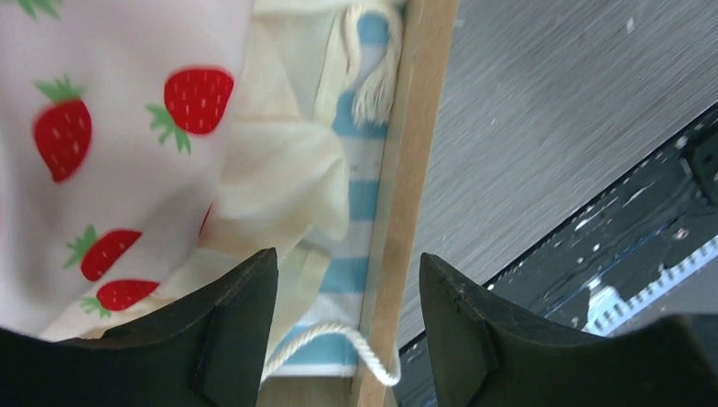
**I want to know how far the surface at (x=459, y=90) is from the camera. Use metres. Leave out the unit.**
0.271

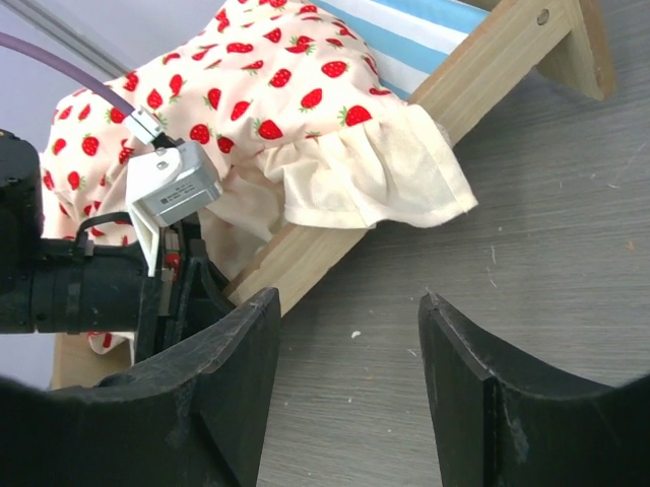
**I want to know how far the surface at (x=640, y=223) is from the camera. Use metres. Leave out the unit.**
0.317

